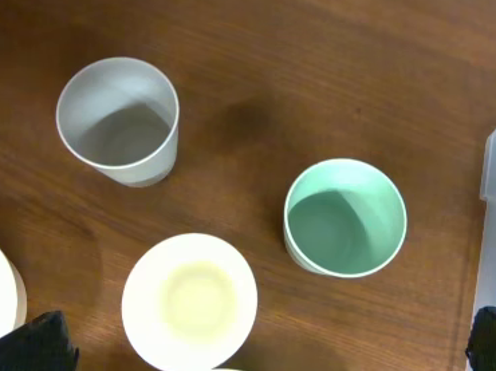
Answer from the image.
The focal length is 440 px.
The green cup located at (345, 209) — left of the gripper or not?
No.
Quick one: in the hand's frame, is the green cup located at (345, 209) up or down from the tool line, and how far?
Down by 0.102 meters.
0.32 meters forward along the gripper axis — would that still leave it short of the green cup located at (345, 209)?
No.
